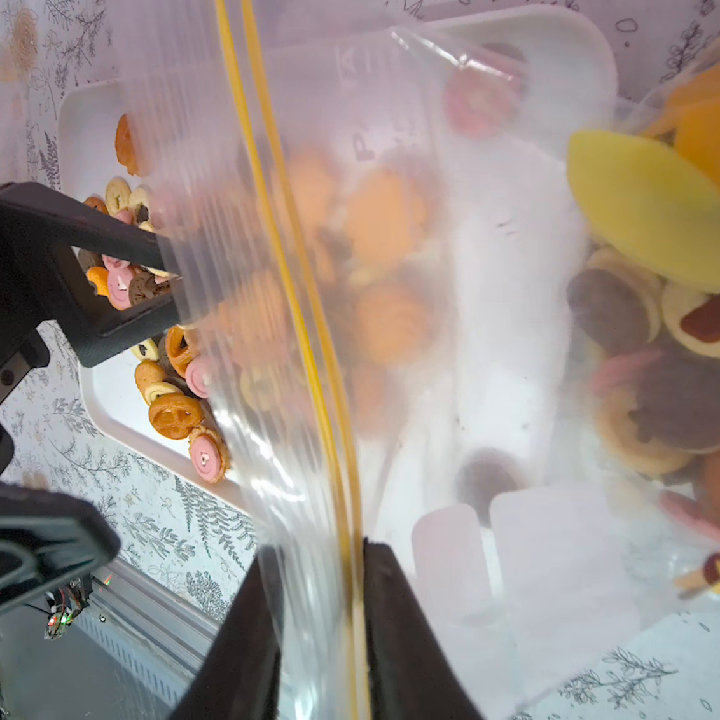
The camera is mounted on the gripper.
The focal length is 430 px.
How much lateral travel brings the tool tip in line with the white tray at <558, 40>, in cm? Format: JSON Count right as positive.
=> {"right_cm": 8.9}
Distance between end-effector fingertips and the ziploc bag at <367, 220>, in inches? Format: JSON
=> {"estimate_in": 6.2}
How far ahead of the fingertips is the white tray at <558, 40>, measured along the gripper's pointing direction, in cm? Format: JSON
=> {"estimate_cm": 13.0}
